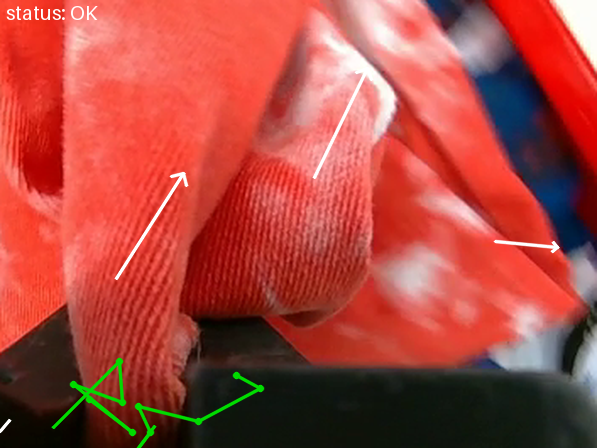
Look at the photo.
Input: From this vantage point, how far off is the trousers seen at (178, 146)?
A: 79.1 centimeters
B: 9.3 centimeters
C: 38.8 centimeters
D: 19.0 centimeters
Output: B
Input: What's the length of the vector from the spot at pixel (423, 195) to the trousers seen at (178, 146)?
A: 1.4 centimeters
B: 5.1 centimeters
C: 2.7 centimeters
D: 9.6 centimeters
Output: D
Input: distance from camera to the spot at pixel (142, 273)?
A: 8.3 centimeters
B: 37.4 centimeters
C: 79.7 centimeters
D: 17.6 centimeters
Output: A
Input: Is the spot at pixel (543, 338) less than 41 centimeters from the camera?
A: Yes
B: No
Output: A
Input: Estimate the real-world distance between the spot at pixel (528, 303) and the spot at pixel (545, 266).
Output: 1.1 centimeters
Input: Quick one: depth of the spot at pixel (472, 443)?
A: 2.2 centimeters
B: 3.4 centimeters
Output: B
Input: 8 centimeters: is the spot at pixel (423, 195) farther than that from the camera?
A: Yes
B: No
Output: A
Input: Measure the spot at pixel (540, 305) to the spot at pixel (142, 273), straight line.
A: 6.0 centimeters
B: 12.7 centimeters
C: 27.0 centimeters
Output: B
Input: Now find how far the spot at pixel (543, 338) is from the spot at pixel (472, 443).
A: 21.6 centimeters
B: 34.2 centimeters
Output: A
